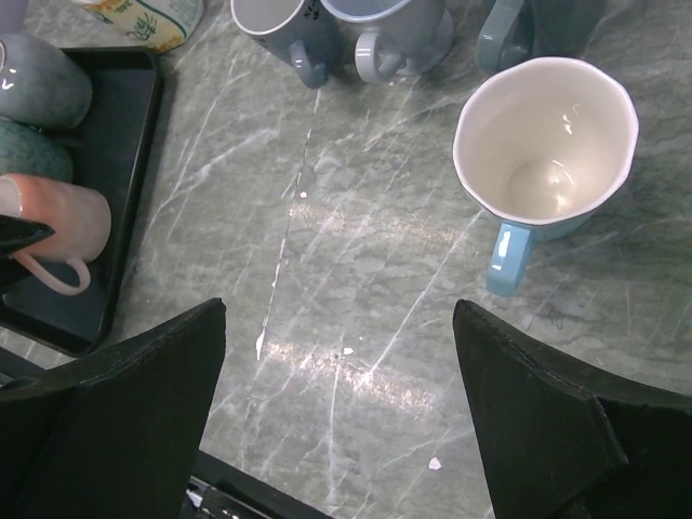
[INFO] camera-to-pixel [563, 77] distance: 20.6 cm.
[INFO] line length pixel [461, 442] to pixel [146, 456]: 26.4 cm.
[INFO] closest to lens, pixel [255, 141] or pixel [174, 356]: Pixel [174, 356].
[INFO] pixel [170, 202] distance to camera: 44.7 cm.
[INFO] pixel [201, 215] compared to pixel [146, 456], nearer: Pixel [146, 456].
[INFO] pixel [461, 442] distance from viewpoint: 30.9 cm.
